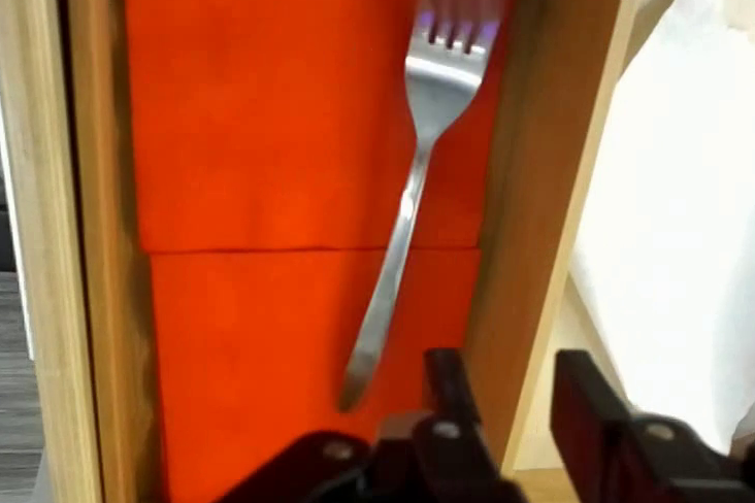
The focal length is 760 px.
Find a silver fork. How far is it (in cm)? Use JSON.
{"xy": [448, 53], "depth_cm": 25.8}
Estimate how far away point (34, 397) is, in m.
1.16
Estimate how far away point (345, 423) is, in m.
0.34
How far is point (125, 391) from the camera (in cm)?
28.0
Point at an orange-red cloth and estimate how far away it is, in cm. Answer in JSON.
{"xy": [264, 32], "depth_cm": 24.7}
